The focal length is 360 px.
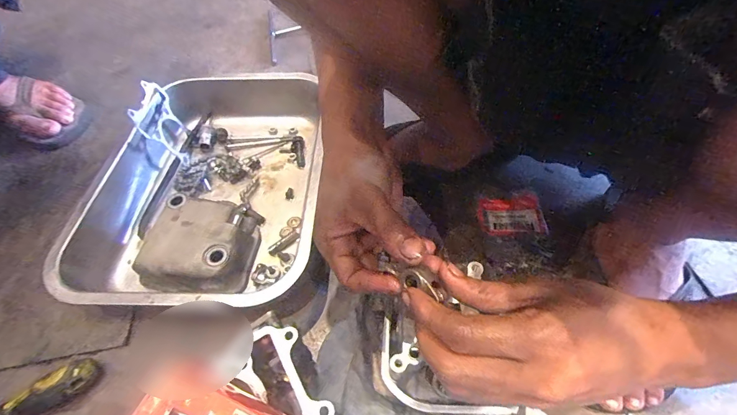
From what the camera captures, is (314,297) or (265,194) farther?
(265,194)

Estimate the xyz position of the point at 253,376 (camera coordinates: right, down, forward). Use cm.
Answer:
(-8.5, 12.5, 27.0)

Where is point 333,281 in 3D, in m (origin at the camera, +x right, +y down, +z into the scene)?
(-0.039, 0.084, 0.410)

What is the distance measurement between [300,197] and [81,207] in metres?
0.24

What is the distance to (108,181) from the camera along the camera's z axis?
43.7cm

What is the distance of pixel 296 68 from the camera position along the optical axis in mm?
655

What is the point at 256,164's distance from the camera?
515 millimetres

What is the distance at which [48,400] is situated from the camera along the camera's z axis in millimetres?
340

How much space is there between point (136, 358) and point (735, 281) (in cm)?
64.3

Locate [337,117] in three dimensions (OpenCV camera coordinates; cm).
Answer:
(-2.8, -8.0, 32.7)

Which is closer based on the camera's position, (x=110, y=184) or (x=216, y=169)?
(x=110, y=184)

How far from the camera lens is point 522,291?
21.1cm

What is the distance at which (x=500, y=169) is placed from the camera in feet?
1.52

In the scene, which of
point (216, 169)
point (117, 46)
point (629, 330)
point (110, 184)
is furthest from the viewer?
point (117, 46)

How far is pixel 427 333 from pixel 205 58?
0.68 m

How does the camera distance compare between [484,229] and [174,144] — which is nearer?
[484,229]

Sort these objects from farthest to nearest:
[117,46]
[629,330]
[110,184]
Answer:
[117,46]
[110,184]
[629,330]

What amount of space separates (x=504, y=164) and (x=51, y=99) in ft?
2.40

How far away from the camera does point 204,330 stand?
1.397 feet

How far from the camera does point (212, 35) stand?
73.9cm

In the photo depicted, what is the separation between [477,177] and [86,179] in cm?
58.0

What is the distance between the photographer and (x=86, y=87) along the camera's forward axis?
2.368 feet

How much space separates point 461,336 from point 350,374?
20.5 centimetres
